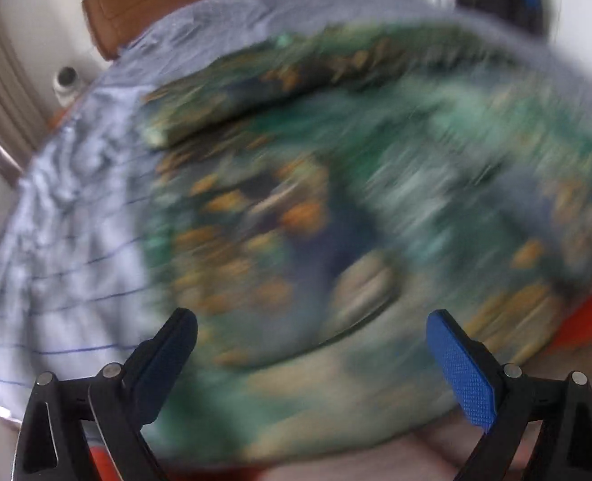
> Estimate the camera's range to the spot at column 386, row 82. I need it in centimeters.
30.2 centimeters, roughly.
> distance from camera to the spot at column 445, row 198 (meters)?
Approximately 0.189 meters.
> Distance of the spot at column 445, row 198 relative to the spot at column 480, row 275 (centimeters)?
Looks like 6.9 centimeters.
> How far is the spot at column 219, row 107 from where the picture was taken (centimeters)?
I'd say 29.8 centimeters.
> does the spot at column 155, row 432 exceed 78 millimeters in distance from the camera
Yes
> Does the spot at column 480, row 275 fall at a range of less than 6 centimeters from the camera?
No
